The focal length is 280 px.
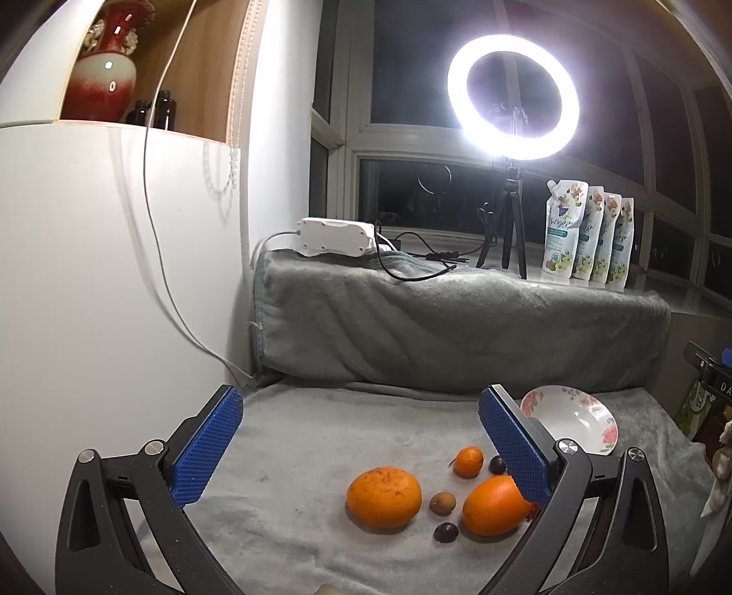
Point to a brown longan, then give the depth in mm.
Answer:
[443, 502], 229 mm

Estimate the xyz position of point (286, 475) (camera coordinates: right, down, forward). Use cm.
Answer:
(-9.3, 20.7, 27.4)

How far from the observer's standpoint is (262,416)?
0.37m

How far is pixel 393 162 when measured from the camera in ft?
3.56

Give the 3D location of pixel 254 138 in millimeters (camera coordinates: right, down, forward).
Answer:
(-181, -262, 386)

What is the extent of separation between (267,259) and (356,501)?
36.9 centimetres

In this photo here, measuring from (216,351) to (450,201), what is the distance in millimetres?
1059

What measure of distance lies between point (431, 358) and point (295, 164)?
49.0 cm

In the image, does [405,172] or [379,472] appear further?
[405,172]

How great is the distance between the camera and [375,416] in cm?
38.9

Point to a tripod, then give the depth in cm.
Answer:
(511,185), 44.7 cm

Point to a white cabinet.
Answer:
[91, 275]

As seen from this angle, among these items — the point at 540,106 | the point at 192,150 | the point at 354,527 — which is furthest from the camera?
the point at 540,106

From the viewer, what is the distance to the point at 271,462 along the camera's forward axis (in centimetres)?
29.0

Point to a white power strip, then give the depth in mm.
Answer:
(335, 236), 431 mm

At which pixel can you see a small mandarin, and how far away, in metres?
[469, 460], 0.273 metres

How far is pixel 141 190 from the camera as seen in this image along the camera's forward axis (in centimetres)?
20.4

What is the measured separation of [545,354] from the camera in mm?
381

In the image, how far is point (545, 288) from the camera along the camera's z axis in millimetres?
379

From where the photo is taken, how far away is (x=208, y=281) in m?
0.34

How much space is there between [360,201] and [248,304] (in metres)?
0.85

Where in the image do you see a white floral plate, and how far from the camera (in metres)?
(576,419), 0.334 metres
